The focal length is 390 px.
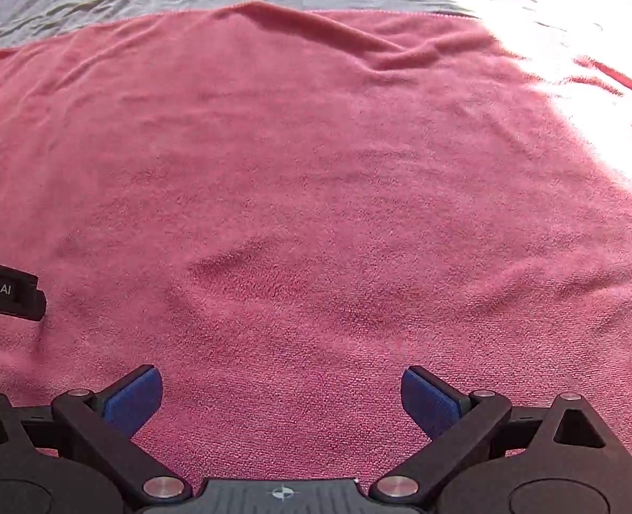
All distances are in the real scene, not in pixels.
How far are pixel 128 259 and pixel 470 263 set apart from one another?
0.193 m

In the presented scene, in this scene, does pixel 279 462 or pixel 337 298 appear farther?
pixel 337 298

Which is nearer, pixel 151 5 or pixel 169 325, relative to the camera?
pixel 169 325

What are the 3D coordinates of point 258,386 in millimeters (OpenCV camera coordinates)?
(-27, 61, 180)

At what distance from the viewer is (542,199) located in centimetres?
22.3

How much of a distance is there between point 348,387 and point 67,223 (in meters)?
0.207

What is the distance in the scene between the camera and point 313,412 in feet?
0.570

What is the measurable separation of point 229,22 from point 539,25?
0.320 meters

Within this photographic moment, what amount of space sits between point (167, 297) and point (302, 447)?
0.105 meters

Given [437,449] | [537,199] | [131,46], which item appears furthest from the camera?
[131,46]

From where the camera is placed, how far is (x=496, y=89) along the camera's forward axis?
0.894 ft

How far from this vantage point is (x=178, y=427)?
0.172 m

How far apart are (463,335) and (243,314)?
0.364 ft

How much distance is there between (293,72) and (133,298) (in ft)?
0.649

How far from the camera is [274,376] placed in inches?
7.17

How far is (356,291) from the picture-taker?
0.654 ft

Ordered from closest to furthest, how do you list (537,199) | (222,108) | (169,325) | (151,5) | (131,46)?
(169,325), (537,199), (222,108), (131,46), (151,5)

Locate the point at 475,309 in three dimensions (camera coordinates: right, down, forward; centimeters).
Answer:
(8.2, 2.6, 19.1)

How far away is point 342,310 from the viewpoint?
19.6 centimetres

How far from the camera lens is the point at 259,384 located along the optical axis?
0.591ft

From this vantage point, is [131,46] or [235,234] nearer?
[235,234]

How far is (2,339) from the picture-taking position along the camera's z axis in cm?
19.5

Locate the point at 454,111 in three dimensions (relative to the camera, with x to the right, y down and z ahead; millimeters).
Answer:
(99, -102, 256)
